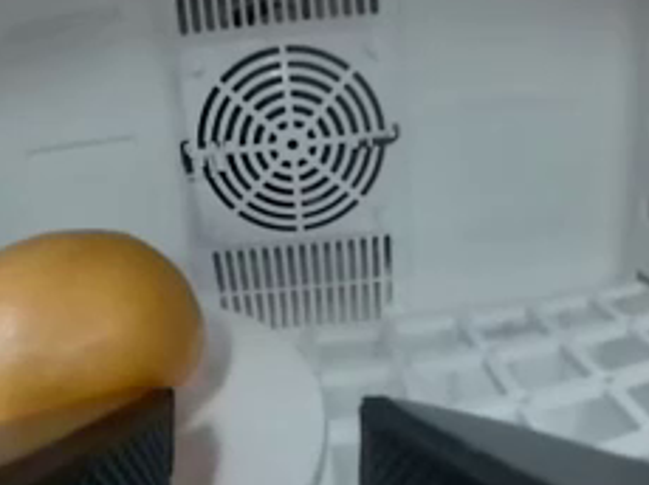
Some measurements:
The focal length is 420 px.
the fan grille grasp width ... 0.082 m
lens-to-fan grille distance ... 0.177 m
